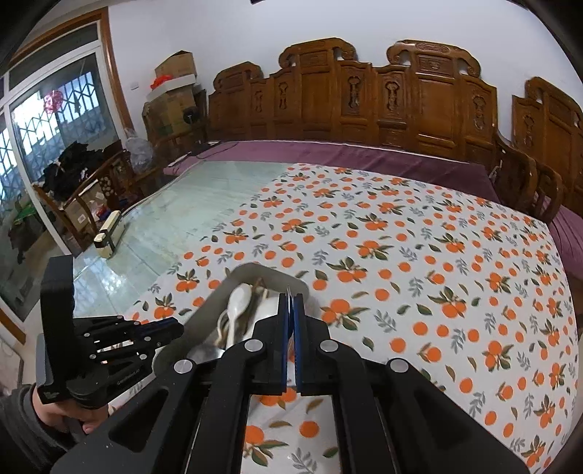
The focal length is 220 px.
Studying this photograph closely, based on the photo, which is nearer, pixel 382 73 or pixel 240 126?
pixel 382 73

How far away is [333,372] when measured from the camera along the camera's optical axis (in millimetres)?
70

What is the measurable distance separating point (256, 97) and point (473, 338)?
68.44 inches

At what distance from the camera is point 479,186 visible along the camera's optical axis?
67.7cm

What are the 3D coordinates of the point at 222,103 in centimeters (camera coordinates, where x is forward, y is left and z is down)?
(154.5, 57.1, -120.0)

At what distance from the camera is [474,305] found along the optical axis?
0.246 metres

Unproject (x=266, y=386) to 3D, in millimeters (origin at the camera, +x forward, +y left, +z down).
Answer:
(66, 8, 48)

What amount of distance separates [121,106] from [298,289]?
2358 mm

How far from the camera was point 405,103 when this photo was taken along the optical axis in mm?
884

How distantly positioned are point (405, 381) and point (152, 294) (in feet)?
1.464

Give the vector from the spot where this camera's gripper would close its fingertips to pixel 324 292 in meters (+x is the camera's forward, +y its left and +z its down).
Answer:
(0.197, -0.049, 0.032)

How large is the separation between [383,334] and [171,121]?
2050 millimetres

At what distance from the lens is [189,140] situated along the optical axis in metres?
1.606

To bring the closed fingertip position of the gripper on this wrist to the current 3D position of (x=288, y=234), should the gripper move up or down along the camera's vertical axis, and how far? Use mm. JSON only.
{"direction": "up", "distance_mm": 60}

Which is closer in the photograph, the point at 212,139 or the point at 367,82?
the point at 367,82

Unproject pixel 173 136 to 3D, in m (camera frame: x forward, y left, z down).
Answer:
(1.503, 0.956, -0.901)

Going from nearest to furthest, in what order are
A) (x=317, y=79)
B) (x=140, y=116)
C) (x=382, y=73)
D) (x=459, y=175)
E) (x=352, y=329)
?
1. (x=352, y=329)
2. (x=459, y=175)
3. (x=382, y=73)
4. (x=317, y=79)
5. (x=140, y=116)

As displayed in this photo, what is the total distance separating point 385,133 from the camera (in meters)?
1.026

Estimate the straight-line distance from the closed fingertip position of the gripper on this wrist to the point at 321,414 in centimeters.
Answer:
16.9

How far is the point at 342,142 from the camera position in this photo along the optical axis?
117.8cm

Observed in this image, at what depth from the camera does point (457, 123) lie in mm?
767

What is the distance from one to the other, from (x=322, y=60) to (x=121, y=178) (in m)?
1.501

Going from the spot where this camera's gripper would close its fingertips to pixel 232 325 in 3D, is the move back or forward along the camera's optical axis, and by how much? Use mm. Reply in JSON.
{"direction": "forward", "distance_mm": 146}

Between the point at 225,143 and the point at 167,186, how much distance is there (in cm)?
105.5

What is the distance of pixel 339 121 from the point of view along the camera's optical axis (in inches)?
45.04

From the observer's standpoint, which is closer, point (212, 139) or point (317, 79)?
point (317, 79)

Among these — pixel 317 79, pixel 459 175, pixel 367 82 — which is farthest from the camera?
pixel 317 79
